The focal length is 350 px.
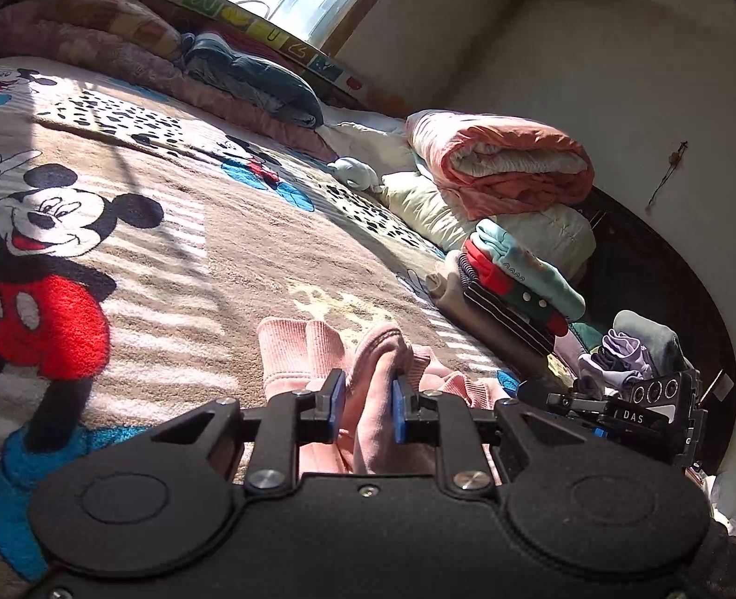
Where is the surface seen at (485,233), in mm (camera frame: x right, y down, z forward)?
(210, -117, 590)

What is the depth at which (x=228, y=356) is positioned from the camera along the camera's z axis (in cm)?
19.9

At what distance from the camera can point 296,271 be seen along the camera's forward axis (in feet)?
1.160

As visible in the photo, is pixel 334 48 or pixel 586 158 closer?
pixel 586 158

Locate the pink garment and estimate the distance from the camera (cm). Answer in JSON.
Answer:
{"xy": [378, 365], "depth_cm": 14.9}

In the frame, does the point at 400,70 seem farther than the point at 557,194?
Yes

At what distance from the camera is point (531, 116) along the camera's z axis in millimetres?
1400

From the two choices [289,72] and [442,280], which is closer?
[442,280]

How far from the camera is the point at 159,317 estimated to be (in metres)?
0.188

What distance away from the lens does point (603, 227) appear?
1.077 metres

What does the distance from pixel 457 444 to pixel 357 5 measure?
185.5cm

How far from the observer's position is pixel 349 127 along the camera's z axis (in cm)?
119.3

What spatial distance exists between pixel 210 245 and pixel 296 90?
102.3cm

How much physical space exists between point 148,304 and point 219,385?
0.238 feet

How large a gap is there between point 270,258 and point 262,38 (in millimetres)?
1378

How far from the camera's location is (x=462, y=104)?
1678mm

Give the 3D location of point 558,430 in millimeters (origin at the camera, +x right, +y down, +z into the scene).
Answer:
(48, 33, 74)

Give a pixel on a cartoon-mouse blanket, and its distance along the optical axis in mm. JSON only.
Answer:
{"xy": [150, 239], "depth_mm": 239}

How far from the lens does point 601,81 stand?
1.139 meters

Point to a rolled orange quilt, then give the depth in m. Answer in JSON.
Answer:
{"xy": [499, 160], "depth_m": 0.929}
